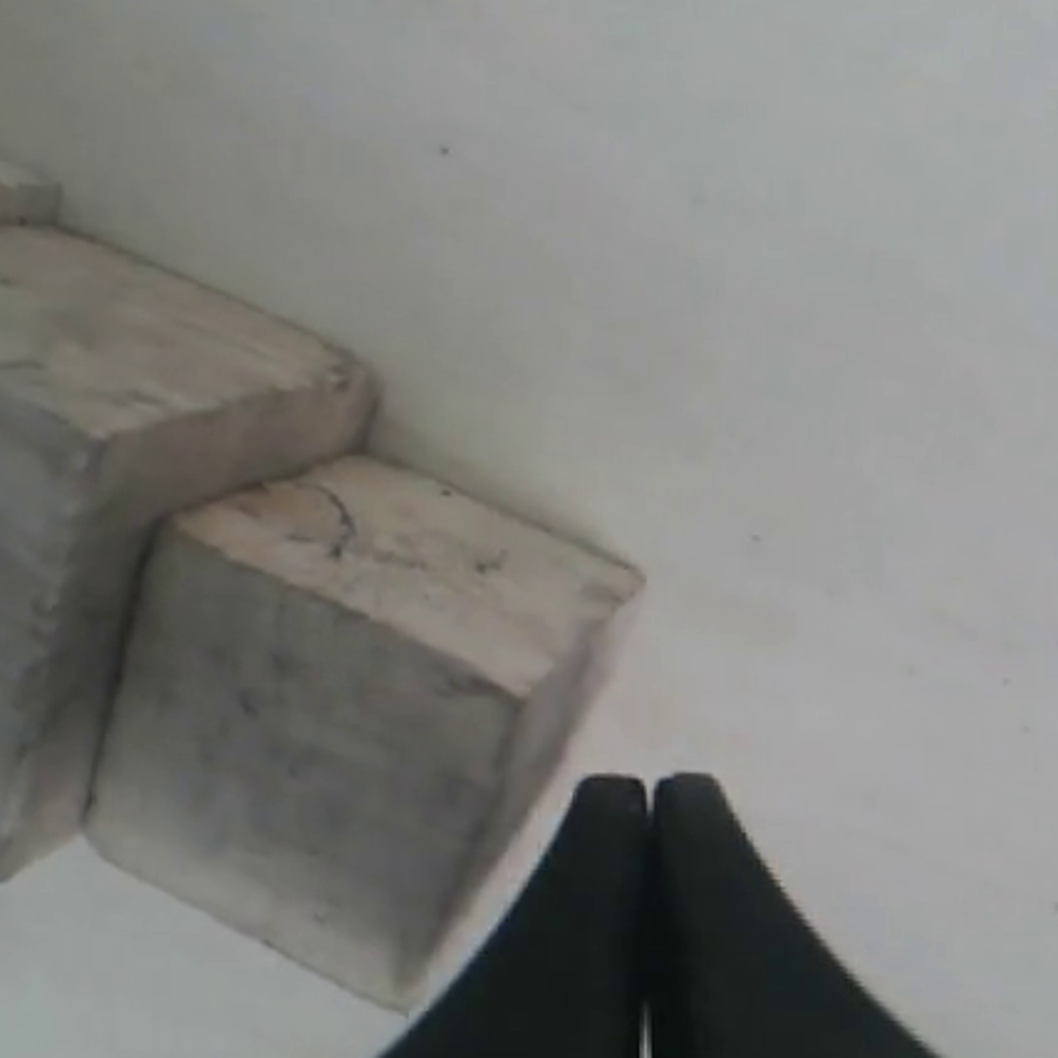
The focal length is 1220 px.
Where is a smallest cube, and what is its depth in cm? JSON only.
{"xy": [338, 717], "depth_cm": 11.1}
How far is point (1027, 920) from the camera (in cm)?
13.6
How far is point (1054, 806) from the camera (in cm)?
13.2
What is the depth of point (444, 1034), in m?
0.074
